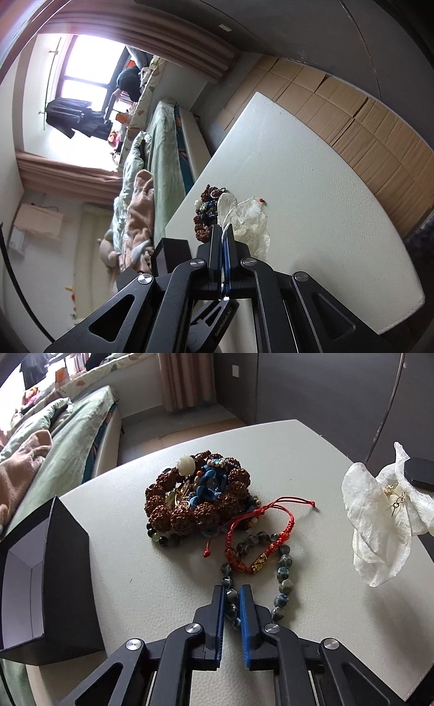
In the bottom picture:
For the log: distance between the surface at [156, 510] and the surface at [110, 589]? Answer: 0.073 m
For the log: distance between the pale grained tabletop at [323, 455] and the white crinkled fabric flower at [376, 517]? Answer: 0.162 m
For the log: distance between the surface at [91, 464] and the surface at [239, 510]? Answer: 0.644 m
For the log: distance between the surface at [156, 471] and the surface at [244, 670]? Answer: 0.204 m
distance camera the pale grained tabletop at [323, 455] Answer: 0.197 m
The white crinkled fabric flower at [376, 517] is how far from the camera? Answer: 0.070 m
Please tell me the depth of the surface at [244, 670] as seen from the camera. Answer: 0.092 m
